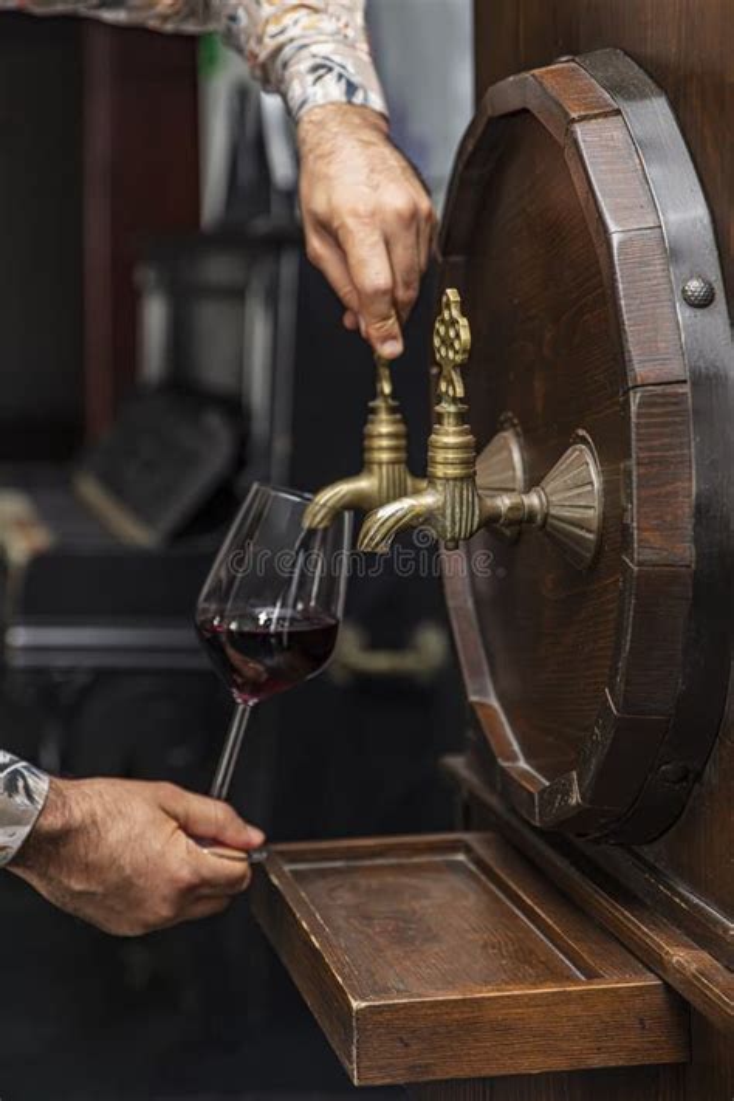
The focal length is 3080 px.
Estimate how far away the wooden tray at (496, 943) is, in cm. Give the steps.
Edge pixels: (258, 872), (687, 1055)
Physical size ≈ 25.1 cm
Apparent size = √((687 - 258)² + (1055 - 872)²) = 466 px
Depth = focal length × physical size / apparent size = 3080 × 25.1 / 466 = 165.9 cm
